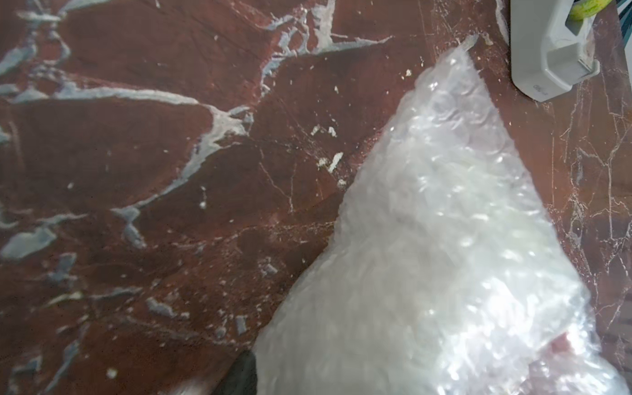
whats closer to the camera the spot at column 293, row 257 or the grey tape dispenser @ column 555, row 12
spot at column 293, row 257
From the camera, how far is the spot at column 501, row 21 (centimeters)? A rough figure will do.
24
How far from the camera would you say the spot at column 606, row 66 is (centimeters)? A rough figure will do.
35
